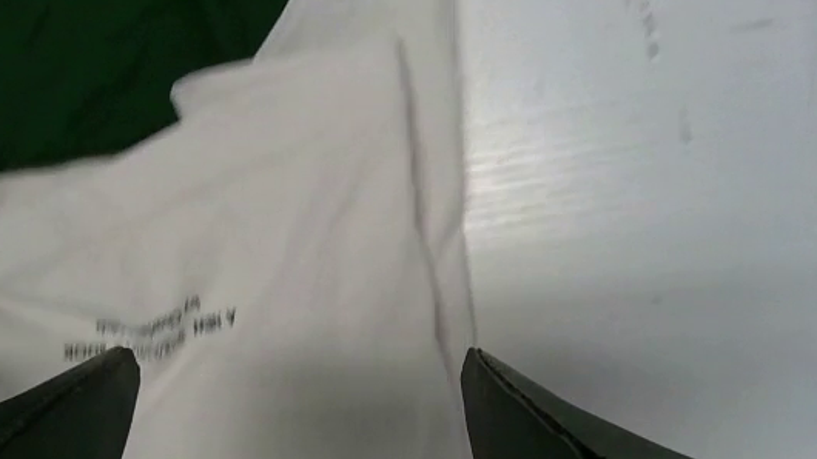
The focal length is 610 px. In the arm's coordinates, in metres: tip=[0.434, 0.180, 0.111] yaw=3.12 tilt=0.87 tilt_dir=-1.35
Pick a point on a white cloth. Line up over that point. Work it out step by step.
White cloth: pixel (247, 248)
Where the gripper would land: (372, 327)
Gap right in the picture ≈ -0.054 m
Gap up in the picture ≈ 0.031 m
Picture right, in the arm's axes = (cos(yaw), sin(yaw)) = (cos(3.12), sin(3.12)) = (-1.000, 0.022)
Picture up, in the arm's axes = (-sin(yaw), cos(yaw)) = (-0.022, -1.000)
Move = gap right × picture right + gap up × picture up = -0.054 × (-1.000, 0.022) + 0.031 × (-0.022, -1.000) = (0.053, -0.032) m
Target = tip + move = (0.434, 0.180) + (0.053, -0.032) = (0.487, 0.148) m
Distance to move = √(0.053² + (-0.032)²) = 0.062 m
Lined up already (within 0.02 m)? 0.062 ≥ 0.02, so no
